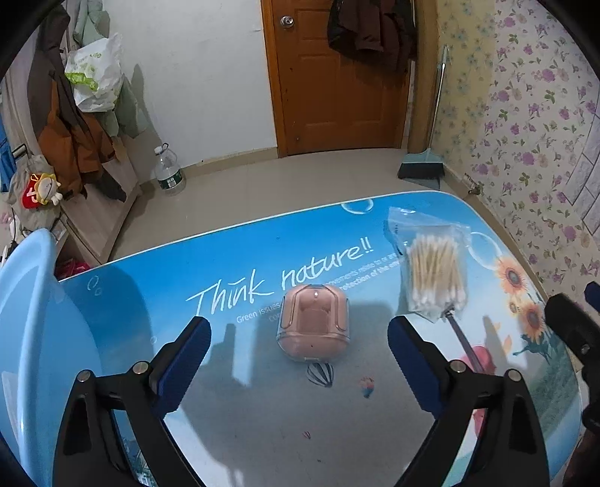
The z-distance from the camera to the spot at pixel column 457, row 150 is 103.3 cm.
The depth offset of the spot at pixel column 349, row 130 relative to the spot at pixel column 257, row 417 is 124.4 cm.
Of the spot at pixel column 263, row 105 and the spot at pixel column 230, row 362, the one with the larger depth is the spot at pixel column 263, row 105.
The depth of the spot at pixel column 393, row 69 exceeds that of the spot at pixel column 359, row 260 by 74.5 cm.
The actual distance between the spot at pixel column 457, row 150 and the spot at pixel column 393, row 69 is close to 60.7 cm.
The Euclidean distance from the spot at pixel column 263, row 105 to the spot at pixel column 230, row 362 measures 140.7 cm.
